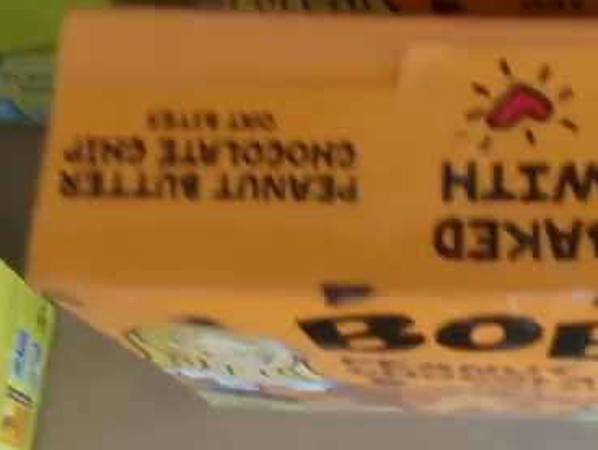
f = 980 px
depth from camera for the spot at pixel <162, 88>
16.4 centimeters.
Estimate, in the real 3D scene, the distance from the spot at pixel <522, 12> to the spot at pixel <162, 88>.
Looks like 11.4 centimeters.
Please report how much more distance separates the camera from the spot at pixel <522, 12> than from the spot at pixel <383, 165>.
Estimated 8.4 centimeters.
